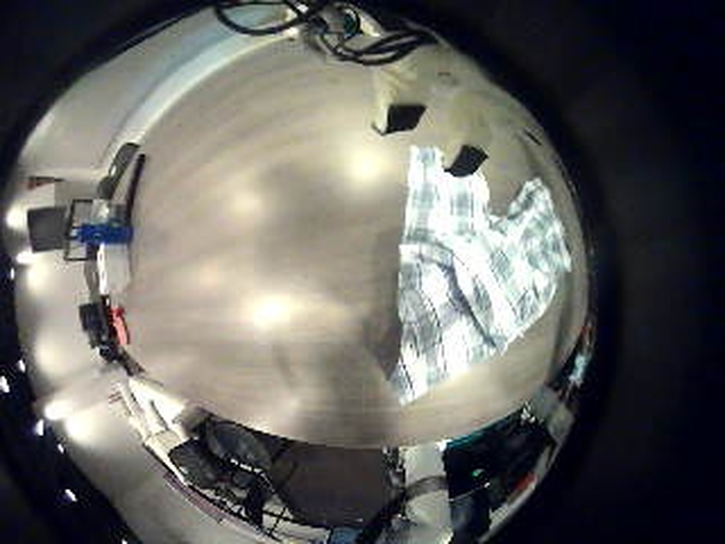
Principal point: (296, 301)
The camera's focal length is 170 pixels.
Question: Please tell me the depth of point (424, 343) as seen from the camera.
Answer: ~13.9 centimeters

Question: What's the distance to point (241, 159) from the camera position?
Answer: ~25.0 centimeters

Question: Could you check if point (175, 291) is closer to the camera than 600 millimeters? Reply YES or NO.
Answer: YES

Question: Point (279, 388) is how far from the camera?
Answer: ~28.6 centimeters

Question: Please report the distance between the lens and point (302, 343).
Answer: ~25.7 centimeters

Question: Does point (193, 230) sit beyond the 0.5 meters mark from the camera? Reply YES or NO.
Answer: NO

